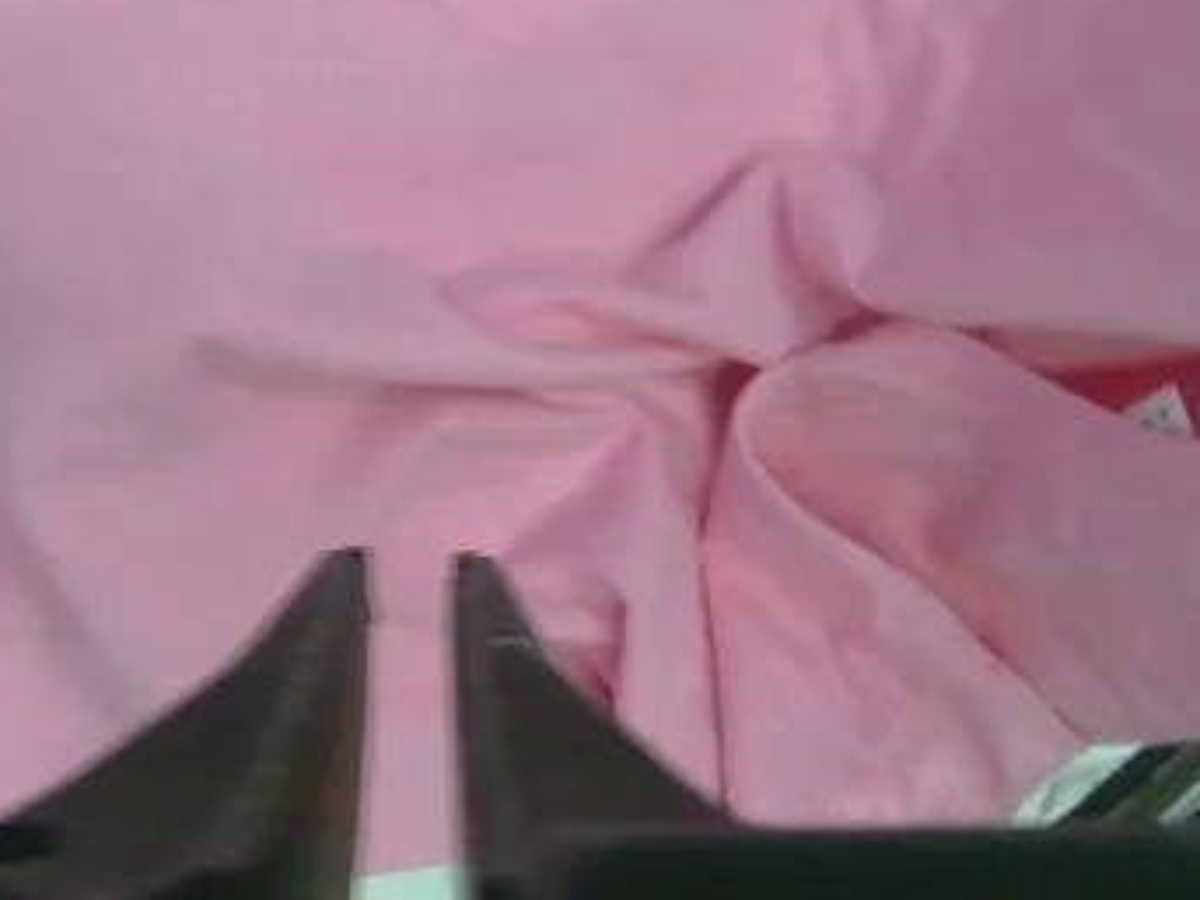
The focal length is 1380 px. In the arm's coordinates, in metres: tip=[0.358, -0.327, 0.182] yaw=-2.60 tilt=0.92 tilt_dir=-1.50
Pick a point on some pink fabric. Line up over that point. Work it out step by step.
Pink fabric: pixel (57, 96)
Where the gripper would land: (47, 447)
Error right in the picture ~ 0.002 m
Error up in the picture ~ 0.072 m
Picture right, in the arm's axes = (cos(yaw), sin(yaw)) = (cos(-2.60), sin(-2.60)) = (-0.857, -0.516)
Picture up, in the arm's axes = (-sin(yaw), cos(yaw)) = (0.516, -0.857)
Move = error right * picture right + error up * picture up = 0.002 * (-0.857, -0.516) + 0.072 * (0.516, -0.857) = (0.035, -0.063) m
New position = tip + move = (0.358, -0.327) + (0.035, -0.063) = (0.393, -0.390) m
Distance to move = sqrt(0.035**2 + (-0.063)**2) = 0.072 m
Already lined up (within 0.02 m)? 0.072 >= 0.02, so no
